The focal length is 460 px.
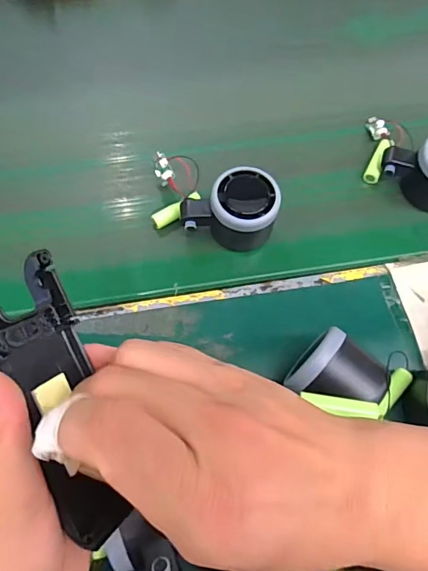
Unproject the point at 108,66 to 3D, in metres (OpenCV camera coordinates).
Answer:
(-0.115, -0.238, 0.494)

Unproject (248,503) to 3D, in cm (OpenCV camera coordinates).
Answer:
(1.0, 6.4, 13.8)

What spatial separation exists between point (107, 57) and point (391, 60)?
0.32 m

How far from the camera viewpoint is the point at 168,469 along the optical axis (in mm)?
129

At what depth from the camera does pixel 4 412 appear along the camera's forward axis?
144 mm

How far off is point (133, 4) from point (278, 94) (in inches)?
8.05

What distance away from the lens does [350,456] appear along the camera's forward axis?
0.17 meters

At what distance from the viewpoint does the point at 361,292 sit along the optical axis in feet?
1.31

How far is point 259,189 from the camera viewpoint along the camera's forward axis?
0.39 m

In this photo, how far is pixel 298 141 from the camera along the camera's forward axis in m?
0.48

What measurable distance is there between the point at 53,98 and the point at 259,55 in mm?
233

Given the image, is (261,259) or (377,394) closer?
(377,394)

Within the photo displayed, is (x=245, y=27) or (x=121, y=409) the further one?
(x=245, y=27)

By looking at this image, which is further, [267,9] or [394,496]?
[267,9]

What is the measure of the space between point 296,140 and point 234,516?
41.3 centimetres

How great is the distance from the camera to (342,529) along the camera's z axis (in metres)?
0.16

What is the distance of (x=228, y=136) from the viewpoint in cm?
48.0

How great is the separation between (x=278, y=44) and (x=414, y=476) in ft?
1.63

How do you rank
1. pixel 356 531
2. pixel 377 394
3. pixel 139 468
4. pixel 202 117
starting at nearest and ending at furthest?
pixel 139 468
pixel 356 531
pixel 377 394
pixel 202 117

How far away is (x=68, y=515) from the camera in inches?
6.32

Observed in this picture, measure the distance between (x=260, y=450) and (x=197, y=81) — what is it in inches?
17.56

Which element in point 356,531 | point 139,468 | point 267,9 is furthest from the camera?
point 267,9

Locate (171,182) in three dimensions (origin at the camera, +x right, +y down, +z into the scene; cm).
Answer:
(-3.9, -9.4, 42.0)
